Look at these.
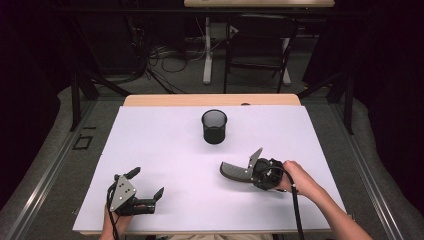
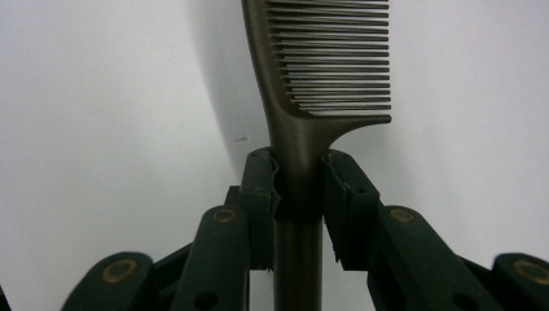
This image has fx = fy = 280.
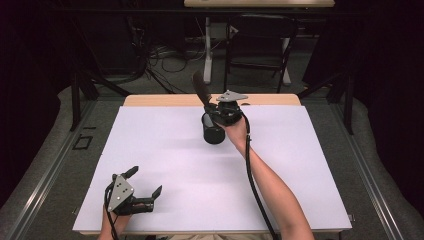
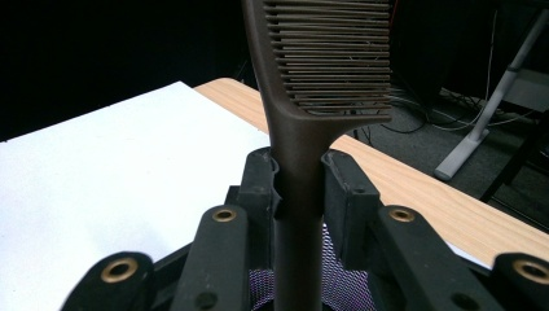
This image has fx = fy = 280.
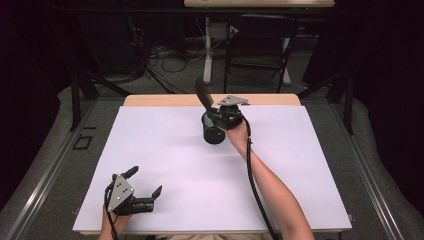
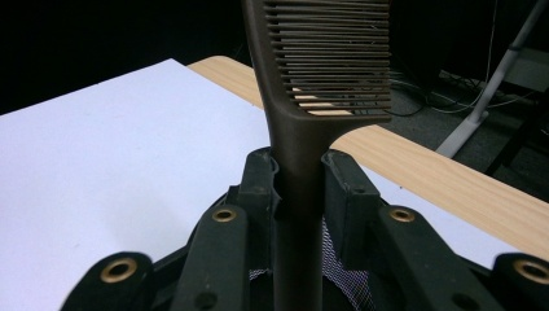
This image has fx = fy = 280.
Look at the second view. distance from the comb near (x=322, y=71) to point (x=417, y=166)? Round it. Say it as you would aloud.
four inches
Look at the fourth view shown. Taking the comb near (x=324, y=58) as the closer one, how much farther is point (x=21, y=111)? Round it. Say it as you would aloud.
twenty-four inches
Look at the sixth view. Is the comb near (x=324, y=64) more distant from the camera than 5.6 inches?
no
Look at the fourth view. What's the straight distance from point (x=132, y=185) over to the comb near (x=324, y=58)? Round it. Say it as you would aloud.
eleven inches
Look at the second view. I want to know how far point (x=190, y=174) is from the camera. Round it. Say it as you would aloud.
five inches
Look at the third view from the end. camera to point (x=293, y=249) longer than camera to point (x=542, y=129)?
no
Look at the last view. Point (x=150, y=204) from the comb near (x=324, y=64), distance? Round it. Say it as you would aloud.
eight inches
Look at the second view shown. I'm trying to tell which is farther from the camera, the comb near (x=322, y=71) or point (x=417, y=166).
point (x=417, y=166)
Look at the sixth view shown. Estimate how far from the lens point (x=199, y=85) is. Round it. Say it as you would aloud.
sixteen inches
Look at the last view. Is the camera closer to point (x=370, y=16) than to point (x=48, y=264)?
yes
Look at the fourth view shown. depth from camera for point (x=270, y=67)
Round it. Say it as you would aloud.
three inches
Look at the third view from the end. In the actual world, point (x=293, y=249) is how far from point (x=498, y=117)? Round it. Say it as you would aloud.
seventy-four inches
